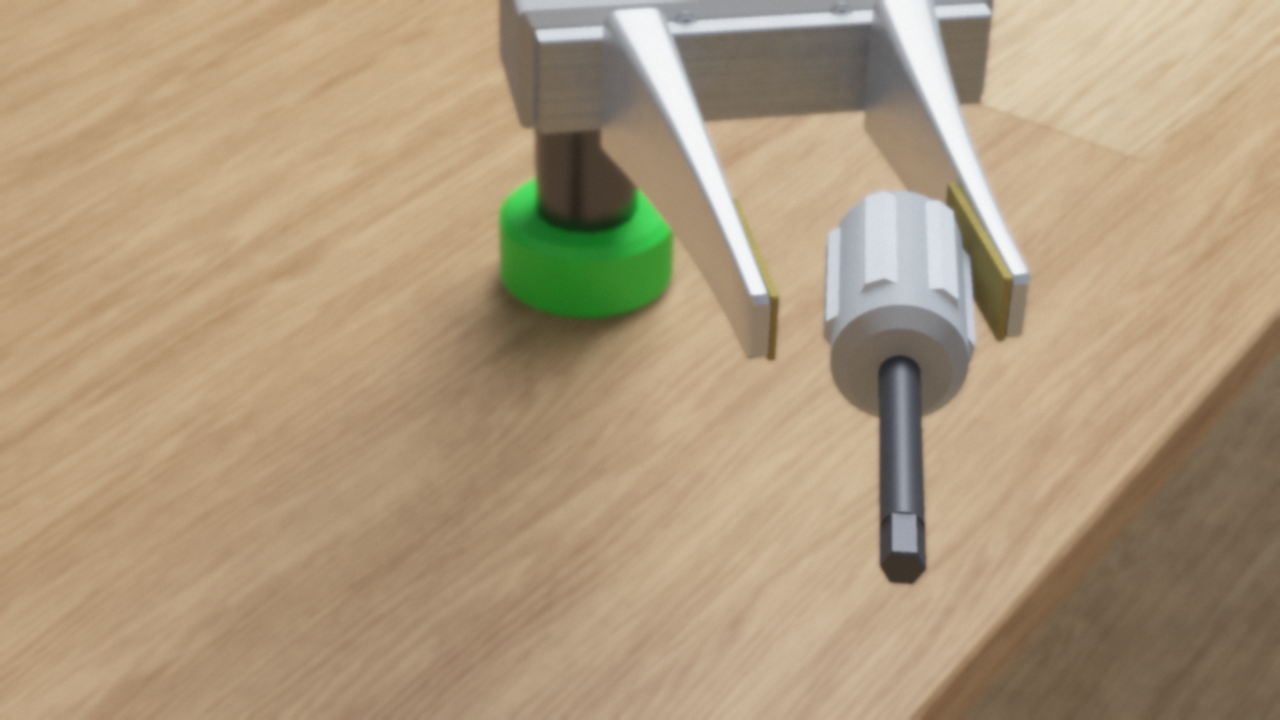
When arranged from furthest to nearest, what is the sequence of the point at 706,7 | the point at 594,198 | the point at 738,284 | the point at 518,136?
the point at 518,136 → the point at 594,198 → the point at 706,7 → the point at 738,284

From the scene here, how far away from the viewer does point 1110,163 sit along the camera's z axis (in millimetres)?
1113

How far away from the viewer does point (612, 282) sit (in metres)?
0.98

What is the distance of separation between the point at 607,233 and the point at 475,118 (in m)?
0.18

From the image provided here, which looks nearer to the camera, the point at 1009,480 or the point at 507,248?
the point at 1009,480

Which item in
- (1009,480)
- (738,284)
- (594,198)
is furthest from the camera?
(594,198)

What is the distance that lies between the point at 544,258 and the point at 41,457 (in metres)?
0.22

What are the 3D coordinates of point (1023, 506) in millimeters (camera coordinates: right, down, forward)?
(145, 56, 893)

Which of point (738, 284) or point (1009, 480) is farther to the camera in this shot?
point (1009, 480)

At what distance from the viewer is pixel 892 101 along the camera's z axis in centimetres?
49.0

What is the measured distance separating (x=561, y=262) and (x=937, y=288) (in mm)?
575

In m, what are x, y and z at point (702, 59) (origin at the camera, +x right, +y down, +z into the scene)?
(0.013, -0.064, 0.499)

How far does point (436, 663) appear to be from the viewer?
816mm

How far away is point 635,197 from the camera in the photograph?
0.99m

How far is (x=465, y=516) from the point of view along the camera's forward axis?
88.4 cm

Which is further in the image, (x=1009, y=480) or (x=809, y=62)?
(x=1009, y=480)

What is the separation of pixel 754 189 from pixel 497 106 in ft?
0.48

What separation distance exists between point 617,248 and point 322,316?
0.423ft

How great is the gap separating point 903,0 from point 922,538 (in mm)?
168

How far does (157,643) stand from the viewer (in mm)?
822

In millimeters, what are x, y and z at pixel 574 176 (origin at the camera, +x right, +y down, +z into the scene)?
(-27, -76, 972)

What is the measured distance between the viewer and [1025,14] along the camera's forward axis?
1243mm

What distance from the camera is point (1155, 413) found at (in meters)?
0.94
